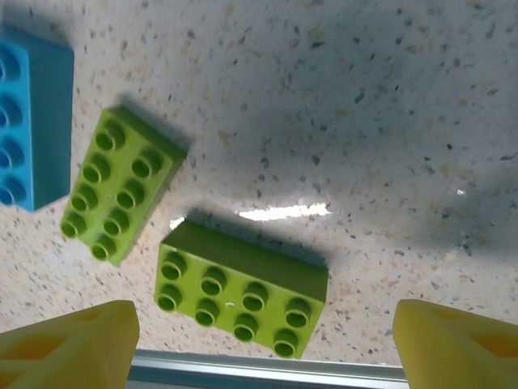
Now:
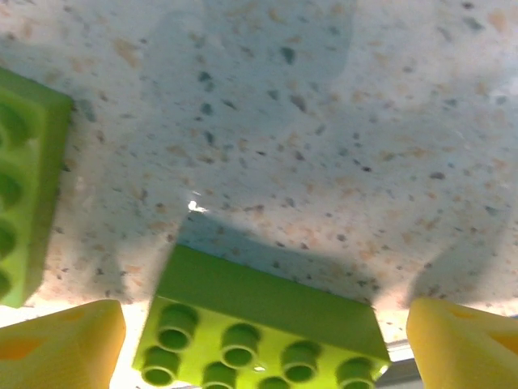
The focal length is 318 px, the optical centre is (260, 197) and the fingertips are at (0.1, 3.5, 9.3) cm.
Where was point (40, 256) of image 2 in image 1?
[136, 237]
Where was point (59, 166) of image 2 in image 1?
[166, 186]
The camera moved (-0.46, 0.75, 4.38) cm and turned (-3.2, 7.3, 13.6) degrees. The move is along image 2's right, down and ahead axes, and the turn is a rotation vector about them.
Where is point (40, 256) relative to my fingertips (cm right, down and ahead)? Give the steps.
Same point in image 1: (136, 237)
Lens distortion: small
With the camera's turn undone = (136, 237) rotated by (3.2, -7.3, -13.6) degrees = (100, 255)
Parallax in x = 100 - 40 = 60 px
Pixels from centre = 100 - 260 = -160 px
Depth = (focal length · move right - pixels from centre · move ahead) / parallax = (318 · (-0.46) - (-160) · 4.38) / 60 = (-146.28 - (-700.8)) / 60 = 554.52 / 60 = 9.2 cm
Right of the camera = (x - centre x) · depth / focal length = (40 - 260) · 9.2 / 318 = -6.4 cm
Down from the camera = (y - centre y) · depth / focal length = (256 - 197) · 9.2 / 318 = 1.7 cm
From the fingertips = (right, down, depth) - fingertips = (-6.4, 1.7, 9.2) - (0.1, 3.5, 9.3) = (-6.5, -1.8, -0.1) cm
If I closed now, would that point be between the fingertips? no
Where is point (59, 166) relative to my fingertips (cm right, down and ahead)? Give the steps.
Same point in image 1: (166, 186)
Lens distortion: small
With the camera's turn undone = (166, 186) rotated by (3.2, -7.3, -13.6) degrees = (118, 196)
Parallax in x = 118 - 59 = 59 px
Pixels from centre = 118 - 260 = -142 px
Depth = (focal length · move right - pixels from centre · move ahead) / parallax = (318 · (-0.46) - (-142) · 4.38) / 59 = (-146.28 - (-621.96)) / 59 = 475.68 / 59 = 8.1 cm
Right of the camera = (x - centre x) · depth / focal length = (59 - 260) · 8.1 / 318 = -5.1 cm
Down from the camera = (y - centre y) · depth / focal length = (166 - 197) · 8.1 / 318 = -0.8 cm
From the fingertips = (right, down, depth) - fingertips = (-5.1, -0.8, 8.1) - (0.1, 3.5, 9.3) = (-5.2, -4.3, -1.2) cm
If I closed now, would that point be between the fingertips? no
